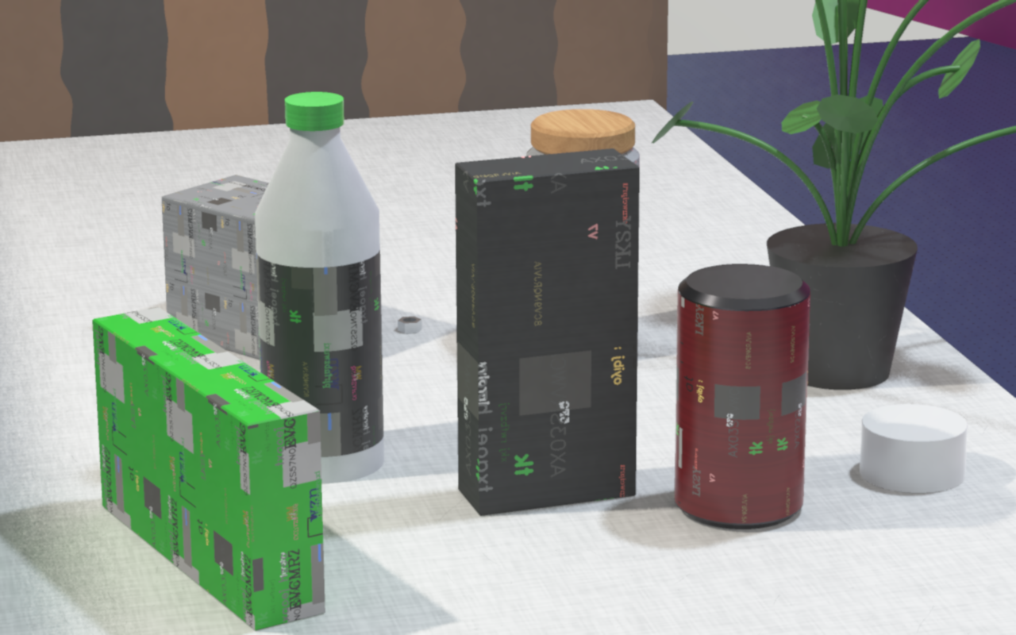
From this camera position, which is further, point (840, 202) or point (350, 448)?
point (840, 202)

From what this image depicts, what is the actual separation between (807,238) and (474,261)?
0.298m

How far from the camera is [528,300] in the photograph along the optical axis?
138.3 cm

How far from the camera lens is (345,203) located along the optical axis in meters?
1.417

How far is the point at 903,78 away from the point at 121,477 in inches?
19.14

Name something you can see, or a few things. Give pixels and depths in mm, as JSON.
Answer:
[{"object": "box", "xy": [211, 465], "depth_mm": 1293}, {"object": "can", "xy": [741, 395], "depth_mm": 1367}]

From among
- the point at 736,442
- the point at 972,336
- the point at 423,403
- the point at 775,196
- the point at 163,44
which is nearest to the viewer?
the point at 736,442

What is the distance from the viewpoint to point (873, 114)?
4.887ft

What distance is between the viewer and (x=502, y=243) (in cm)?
136.9

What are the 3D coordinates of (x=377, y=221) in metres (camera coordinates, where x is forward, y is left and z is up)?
(1.435, 0.068, 0.050)

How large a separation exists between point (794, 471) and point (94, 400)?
42.2 cm

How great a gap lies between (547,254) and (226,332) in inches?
13.14

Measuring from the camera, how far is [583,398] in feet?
4.625

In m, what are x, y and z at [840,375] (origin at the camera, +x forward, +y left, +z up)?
(1.583, -0.190, -0.033)

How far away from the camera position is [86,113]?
2.125 metres

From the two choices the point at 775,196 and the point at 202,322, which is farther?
the point at 775,196

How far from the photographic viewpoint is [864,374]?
158.5cm

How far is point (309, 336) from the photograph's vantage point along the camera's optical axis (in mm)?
1429
